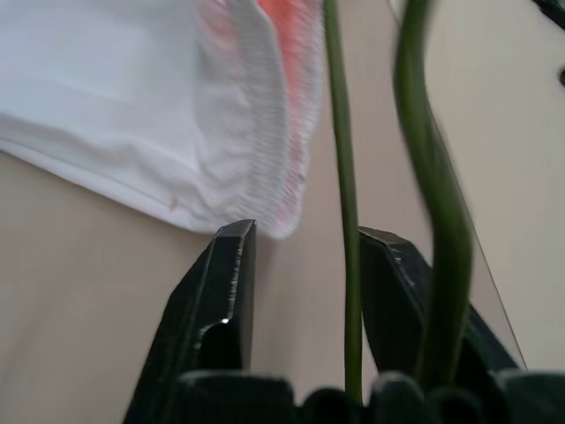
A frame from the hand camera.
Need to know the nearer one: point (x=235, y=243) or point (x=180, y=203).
point (x=235, y=243)
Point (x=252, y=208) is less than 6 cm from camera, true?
no
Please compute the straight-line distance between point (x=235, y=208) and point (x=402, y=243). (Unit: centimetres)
7.9 cm
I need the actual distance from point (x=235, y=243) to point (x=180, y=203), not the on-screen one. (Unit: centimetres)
9.3 cm
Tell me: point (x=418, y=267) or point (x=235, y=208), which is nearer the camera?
point (x=418, y=267)
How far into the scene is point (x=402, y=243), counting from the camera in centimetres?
7.8 cm
